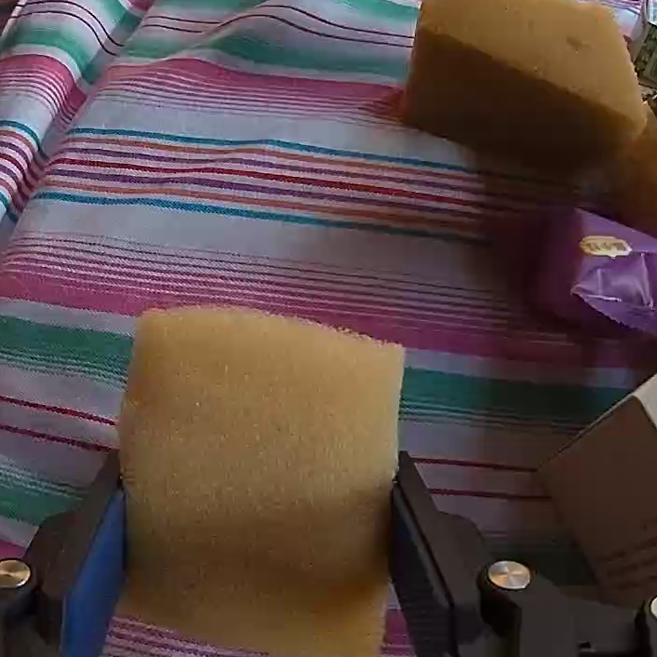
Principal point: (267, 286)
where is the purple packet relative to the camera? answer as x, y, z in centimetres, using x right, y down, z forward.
[8.9, -0.8, 11.9]
